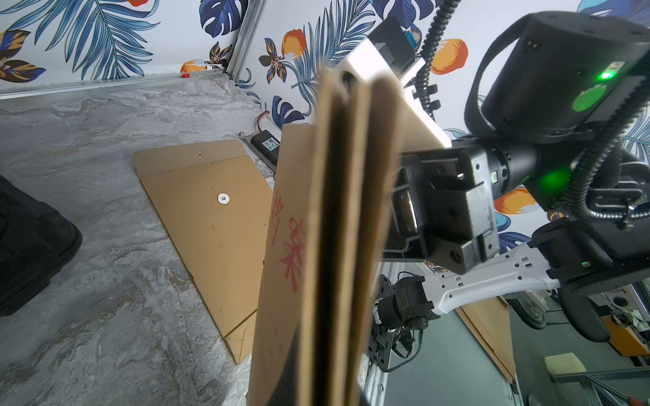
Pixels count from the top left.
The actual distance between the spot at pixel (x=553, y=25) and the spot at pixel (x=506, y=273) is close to 399 mm.
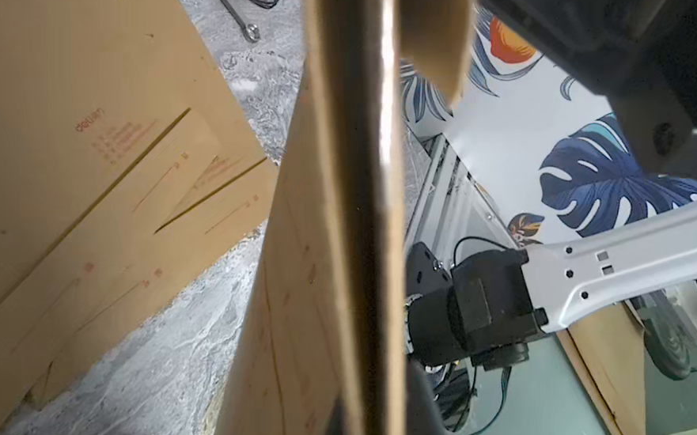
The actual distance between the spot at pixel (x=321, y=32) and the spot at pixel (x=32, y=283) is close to 326 mm.
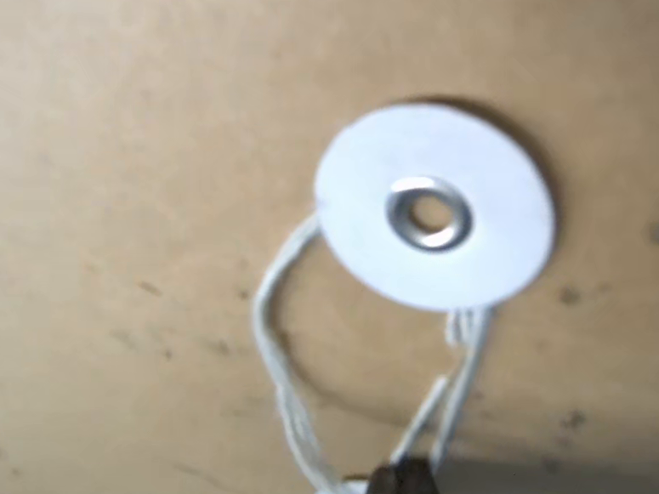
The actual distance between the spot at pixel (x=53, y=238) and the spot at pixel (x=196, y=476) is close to 56 mm.
